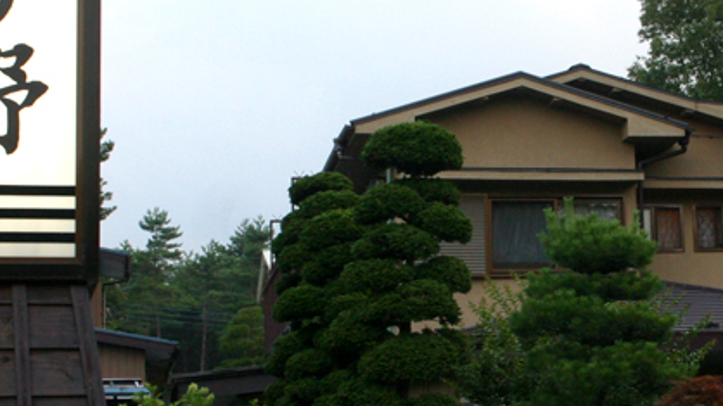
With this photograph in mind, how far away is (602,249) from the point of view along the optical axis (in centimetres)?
1312

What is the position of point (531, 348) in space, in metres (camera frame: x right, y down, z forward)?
(1.71, 1.46, 13.32)

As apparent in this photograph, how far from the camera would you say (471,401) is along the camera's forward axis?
13.8 metres

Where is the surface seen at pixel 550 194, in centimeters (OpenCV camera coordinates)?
(256, -11, 1789)

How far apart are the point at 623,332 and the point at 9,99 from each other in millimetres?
7304

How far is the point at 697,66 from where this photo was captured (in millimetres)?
34264

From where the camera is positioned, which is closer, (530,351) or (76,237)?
(76,237)

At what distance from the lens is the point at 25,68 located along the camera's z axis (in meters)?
7.32

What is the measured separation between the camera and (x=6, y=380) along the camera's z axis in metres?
6.75

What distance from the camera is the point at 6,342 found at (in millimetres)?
6905

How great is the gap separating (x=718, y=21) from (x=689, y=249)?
1628 cm

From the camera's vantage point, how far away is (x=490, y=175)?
57.5 ft

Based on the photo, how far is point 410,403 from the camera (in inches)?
491

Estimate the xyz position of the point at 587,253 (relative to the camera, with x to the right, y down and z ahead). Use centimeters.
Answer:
(225, 51, 1316)

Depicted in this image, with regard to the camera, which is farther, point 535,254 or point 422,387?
point 535,254

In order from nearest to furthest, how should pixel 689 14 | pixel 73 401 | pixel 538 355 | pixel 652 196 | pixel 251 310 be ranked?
pixel 73 401 → pixel 538 355 → pixel 652 196 → pixel 689 14 → pixel 251 310

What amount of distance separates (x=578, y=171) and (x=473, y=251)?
177 centimetres

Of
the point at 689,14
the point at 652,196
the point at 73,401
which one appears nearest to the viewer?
the point at 73,401

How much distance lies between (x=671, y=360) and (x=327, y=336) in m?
3.34

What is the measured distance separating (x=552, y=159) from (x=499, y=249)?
1.42m

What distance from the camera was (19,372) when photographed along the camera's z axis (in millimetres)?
6752

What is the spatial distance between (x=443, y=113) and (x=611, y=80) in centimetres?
289
